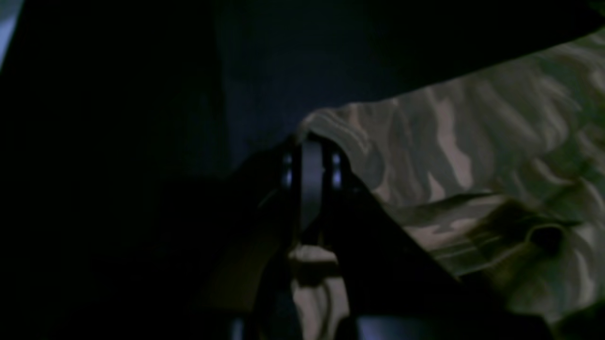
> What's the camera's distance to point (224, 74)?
22.7 cm.
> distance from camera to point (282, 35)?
24.0 cm.
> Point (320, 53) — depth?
24.2 cm.
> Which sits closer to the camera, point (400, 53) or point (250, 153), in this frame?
Point (250, 153).
